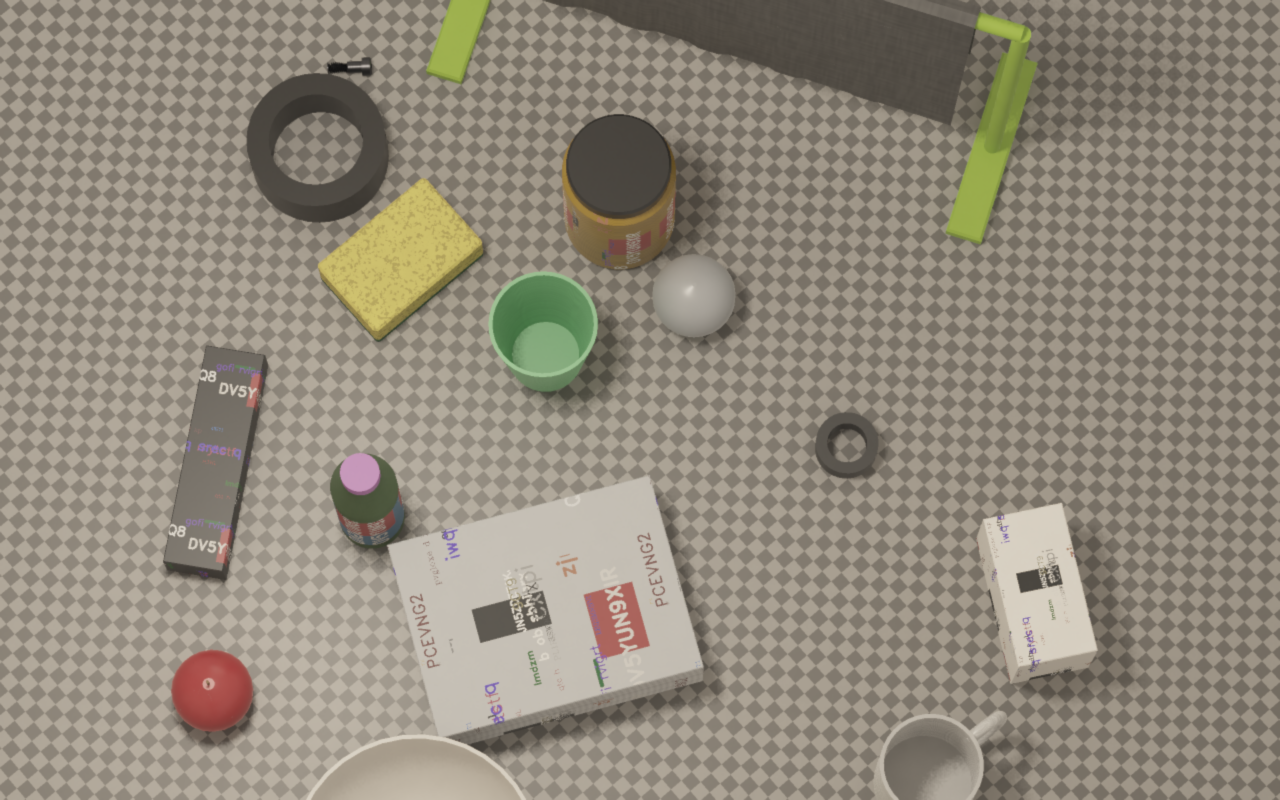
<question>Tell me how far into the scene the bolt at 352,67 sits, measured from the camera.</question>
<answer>Approximately 12 feet.</answer>
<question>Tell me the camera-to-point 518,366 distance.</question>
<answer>The depth is 11 feet.</answer>
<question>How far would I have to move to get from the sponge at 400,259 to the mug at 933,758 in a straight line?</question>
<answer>Roughly 2 feet.</answer>
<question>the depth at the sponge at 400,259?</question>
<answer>Roughly 11 feet.</answer>
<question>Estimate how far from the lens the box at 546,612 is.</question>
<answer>Estimated at 11 feet.</answer>
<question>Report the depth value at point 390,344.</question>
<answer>About 11 feet from the camera.</answer>
